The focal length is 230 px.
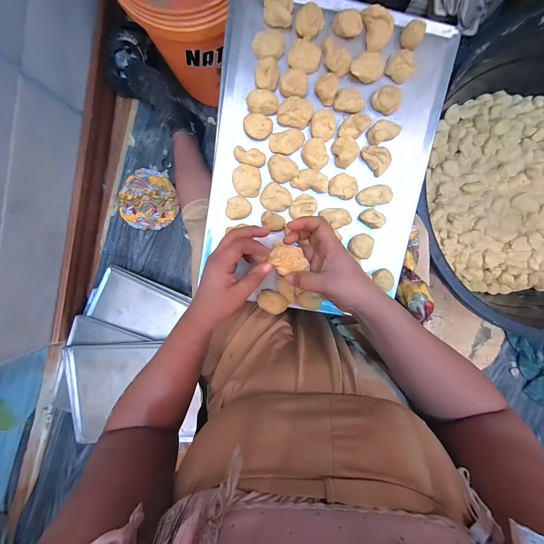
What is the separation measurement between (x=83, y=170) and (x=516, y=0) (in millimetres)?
1216

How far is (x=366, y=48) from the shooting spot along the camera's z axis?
335mm

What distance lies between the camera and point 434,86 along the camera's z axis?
351 millimetres

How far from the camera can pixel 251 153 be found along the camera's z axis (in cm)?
34.2

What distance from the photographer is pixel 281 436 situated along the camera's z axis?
0.730 ft

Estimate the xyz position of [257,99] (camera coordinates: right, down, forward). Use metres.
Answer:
(-0.020, -0.246, 0.326)

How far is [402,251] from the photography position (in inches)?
14.98

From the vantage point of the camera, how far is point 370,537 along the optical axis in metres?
0.155

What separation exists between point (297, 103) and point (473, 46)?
0.463 metres

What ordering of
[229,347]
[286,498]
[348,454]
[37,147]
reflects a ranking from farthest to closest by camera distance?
[37,147] > [229,347] > [348,454] > [286,498]

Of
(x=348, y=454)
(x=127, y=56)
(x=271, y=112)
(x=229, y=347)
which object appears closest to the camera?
(x=348, y=454)

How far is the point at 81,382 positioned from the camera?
0.757 metres

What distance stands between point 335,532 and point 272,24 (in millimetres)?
551

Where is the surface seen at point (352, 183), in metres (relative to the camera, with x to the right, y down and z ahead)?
(0.125, -0.138, 0.356)

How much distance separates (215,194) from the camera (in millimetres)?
360

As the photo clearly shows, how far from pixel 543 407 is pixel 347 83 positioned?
1.156m

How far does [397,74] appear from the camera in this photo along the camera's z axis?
338 mm

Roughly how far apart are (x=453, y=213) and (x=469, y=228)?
6.9cm

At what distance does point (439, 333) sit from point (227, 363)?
772 mm

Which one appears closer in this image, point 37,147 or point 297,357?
point 297,357

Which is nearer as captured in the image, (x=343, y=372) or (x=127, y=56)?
(x=343, y=372)

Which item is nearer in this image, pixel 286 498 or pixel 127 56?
pixel 286 498

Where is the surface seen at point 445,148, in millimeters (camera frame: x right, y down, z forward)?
(492, -351, 649)
